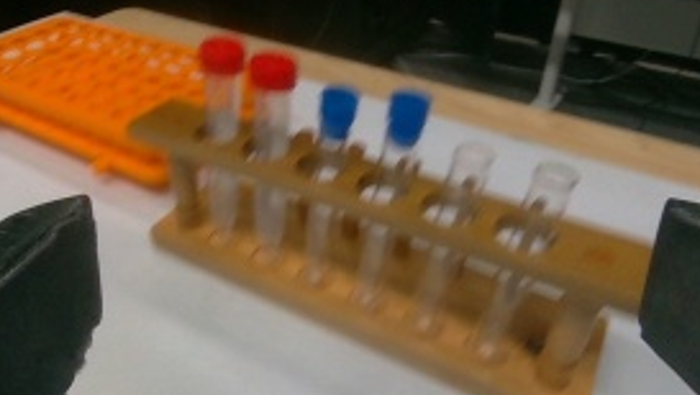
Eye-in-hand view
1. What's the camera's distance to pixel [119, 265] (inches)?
Around 12.4 inches.
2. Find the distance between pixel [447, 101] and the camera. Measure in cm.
It's roughly 53.0 centimetres from the lens.
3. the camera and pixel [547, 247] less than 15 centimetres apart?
No
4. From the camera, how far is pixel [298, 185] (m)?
0.240 metres.
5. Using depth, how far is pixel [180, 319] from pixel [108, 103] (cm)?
Best guess: 17.3 centimetres.
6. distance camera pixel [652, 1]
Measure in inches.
That's 59.6 inches.
